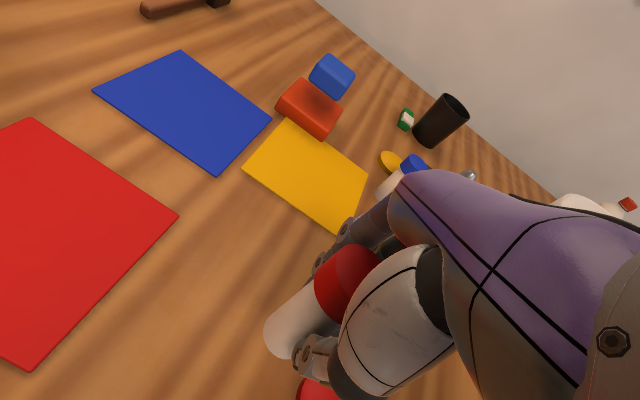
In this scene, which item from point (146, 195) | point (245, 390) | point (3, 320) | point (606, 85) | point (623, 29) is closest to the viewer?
point (3, 320)

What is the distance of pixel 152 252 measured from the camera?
10.63 inches

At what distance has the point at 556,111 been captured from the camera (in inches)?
33.54

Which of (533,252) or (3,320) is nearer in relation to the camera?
(533,252)

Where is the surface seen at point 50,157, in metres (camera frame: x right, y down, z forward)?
(-0.207, -0.033, 0.266)

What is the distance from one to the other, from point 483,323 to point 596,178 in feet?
3.643

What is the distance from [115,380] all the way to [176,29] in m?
0.414

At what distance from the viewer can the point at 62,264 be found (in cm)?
23.0

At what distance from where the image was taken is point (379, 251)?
0.177 m

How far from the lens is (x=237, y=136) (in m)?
0.390

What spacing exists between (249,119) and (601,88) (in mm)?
838

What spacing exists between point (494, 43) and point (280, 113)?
623mm

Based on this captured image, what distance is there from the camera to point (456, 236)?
8.1cm

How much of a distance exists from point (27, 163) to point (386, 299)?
0.290 m

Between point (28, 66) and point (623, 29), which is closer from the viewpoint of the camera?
point (28, 66)

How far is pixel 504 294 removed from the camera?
0.062m

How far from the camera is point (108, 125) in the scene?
314 millimetres

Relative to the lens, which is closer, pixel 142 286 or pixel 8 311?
pixel 8 311

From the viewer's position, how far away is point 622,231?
2.48 inches

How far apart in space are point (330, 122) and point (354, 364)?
40.3cm

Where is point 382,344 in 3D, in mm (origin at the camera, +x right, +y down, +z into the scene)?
(16, 38, 91)

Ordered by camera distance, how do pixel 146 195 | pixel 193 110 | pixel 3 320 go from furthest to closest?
pixel 193 110 > pixel 146 195 > pixel 3 320

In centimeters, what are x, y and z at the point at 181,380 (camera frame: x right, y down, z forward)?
(-9.2, 12.0, 23.1)
